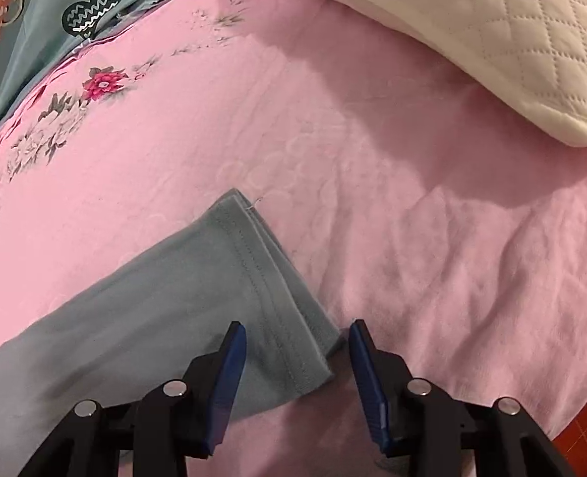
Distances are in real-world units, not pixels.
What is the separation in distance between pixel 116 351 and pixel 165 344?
0.037 meters

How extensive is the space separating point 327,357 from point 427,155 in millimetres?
129

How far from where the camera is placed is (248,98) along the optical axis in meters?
0.244

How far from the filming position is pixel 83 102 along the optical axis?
331 millimetres

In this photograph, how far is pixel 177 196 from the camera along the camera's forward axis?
0.680ft

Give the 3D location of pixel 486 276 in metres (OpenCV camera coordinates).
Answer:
(0.086, 0.016, 0.119)

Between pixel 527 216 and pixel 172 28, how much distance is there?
0.509 m

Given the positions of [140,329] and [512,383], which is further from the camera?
[140,329]

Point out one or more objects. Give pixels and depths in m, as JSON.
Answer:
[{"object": "white quilted pillow", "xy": [504, 23], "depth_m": 0.103}, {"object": "leg hems", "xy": [273, 285], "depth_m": 0.150}]

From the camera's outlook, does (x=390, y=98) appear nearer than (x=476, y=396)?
No

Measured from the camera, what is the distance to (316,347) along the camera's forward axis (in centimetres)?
12.9

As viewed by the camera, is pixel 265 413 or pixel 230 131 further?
pixel 230 131

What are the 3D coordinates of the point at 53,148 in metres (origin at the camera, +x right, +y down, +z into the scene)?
(-0.311, -0.121, 0.303)

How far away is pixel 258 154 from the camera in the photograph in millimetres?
206

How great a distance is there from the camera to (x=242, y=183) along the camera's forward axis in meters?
0.197

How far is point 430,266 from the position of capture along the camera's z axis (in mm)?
134

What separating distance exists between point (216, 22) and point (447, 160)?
397mm

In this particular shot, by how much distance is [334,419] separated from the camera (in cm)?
11.0
